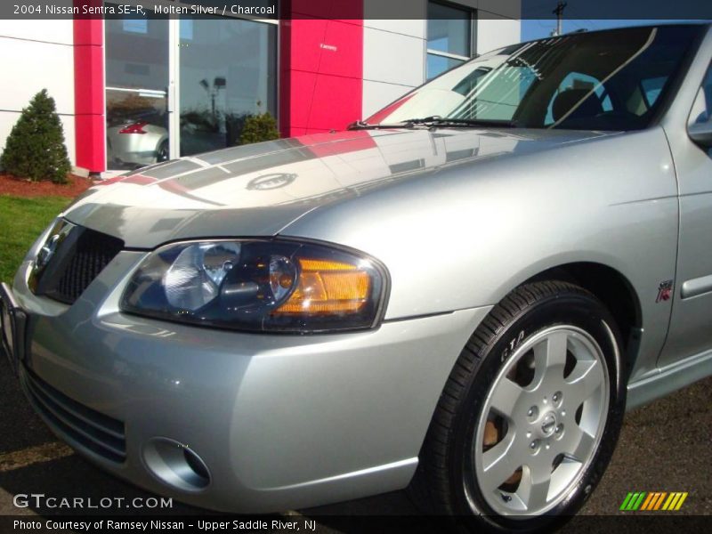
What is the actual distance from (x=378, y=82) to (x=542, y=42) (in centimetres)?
864

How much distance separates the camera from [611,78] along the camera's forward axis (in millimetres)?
2805

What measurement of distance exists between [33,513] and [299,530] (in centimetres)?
88

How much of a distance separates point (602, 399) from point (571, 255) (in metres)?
0.53

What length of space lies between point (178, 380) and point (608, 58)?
225 cm

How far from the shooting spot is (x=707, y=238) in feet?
7.91

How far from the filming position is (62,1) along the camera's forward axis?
8.66m

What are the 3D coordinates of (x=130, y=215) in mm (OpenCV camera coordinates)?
(-670, -152, 2088)

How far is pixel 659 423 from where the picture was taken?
304 centimetres

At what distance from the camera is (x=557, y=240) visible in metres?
1.97

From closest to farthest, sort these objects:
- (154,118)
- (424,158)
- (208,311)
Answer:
(208,311)
(424,158)
(154,118)

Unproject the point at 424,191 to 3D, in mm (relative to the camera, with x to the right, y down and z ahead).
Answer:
(180, -199, 1857)

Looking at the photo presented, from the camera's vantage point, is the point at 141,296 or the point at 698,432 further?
the point at 698,432

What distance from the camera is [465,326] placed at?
1810 millimetres

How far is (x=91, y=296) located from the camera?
1.89 m

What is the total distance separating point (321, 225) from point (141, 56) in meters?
8.69

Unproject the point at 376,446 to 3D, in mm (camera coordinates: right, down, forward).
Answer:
(52, 445, 1746)

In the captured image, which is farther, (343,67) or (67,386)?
(343,67)

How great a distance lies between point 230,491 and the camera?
166 cm

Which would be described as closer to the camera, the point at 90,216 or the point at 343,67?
the point at 90,216

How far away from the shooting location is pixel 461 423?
6.03 ft

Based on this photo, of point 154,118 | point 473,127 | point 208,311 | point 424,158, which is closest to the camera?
point 208,311

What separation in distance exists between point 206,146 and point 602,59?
805cm
